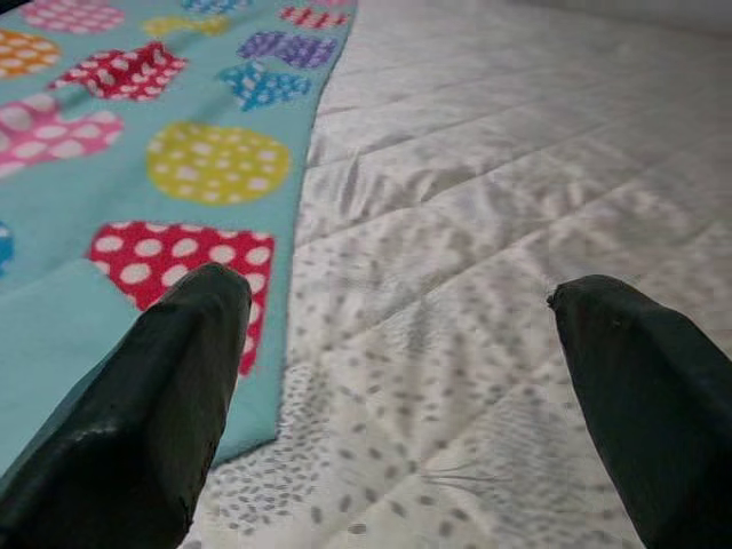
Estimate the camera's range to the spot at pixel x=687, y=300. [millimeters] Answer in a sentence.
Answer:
From where the picture was taken, the spot at pixel x=687, y=300 is about 398 millimeters away.
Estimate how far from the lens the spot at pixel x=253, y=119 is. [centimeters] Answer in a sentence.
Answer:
Along the camera's viewing axis, the spot at pixel x=253, y=119 is 52.8 centimeters out.
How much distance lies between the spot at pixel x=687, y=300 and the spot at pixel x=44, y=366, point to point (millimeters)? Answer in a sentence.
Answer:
The vector from the spot at pixel x=687, y=300 to the spot at pixel x=44, y=366 has a length of 478 millimeters.
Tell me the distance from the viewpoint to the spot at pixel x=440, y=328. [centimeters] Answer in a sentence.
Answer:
Measured from the camera, the spot at pixel x=440, y=328 is 34.1 centimeters away.
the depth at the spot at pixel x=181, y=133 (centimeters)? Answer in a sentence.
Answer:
The range from the camera to the spot at pixel x=181, y=133 is 48.1 centimeters.
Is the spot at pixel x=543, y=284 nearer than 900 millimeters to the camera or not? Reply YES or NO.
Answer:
YES
